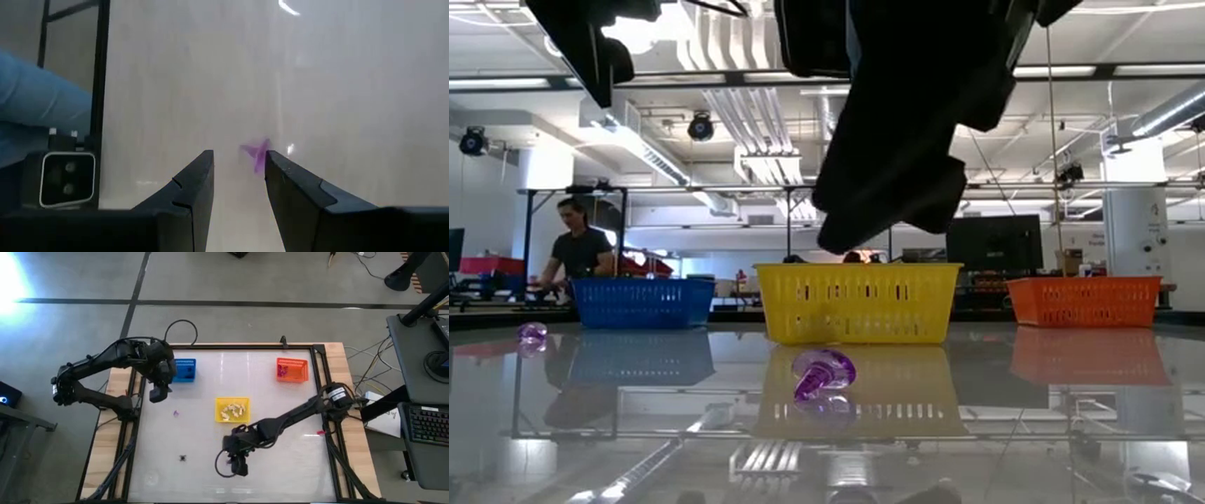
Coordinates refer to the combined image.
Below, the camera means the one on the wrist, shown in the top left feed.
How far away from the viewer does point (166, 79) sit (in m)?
0.203

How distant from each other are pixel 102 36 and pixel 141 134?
0.127 m

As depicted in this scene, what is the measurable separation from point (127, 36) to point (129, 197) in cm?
15.8

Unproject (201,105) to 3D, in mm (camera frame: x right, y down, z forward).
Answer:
(-18, -17, 186)

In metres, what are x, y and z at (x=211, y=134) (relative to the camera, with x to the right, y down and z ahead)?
(-0.009, 0.007, 0.178)

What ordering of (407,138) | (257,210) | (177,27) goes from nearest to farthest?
(407,138) → (257,210) → (177,27)

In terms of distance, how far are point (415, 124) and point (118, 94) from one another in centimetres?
23.3

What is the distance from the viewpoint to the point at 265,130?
6.41 inches

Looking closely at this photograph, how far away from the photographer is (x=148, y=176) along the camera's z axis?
0.196 metres

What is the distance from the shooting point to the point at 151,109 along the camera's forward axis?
0.672ft

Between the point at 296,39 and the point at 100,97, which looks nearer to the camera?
the point at 296,39

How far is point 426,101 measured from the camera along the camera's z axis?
130 millimetres

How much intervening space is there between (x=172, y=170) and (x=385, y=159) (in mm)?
147

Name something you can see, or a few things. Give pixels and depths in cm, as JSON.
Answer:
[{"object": "tiny purple trinket", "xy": [258, 154], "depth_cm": 16.2}]

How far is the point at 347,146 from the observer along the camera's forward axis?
0.142 m

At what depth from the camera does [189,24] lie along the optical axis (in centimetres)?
20.2

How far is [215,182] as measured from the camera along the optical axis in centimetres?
17.2

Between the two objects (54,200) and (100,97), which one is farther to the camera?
(100,97)
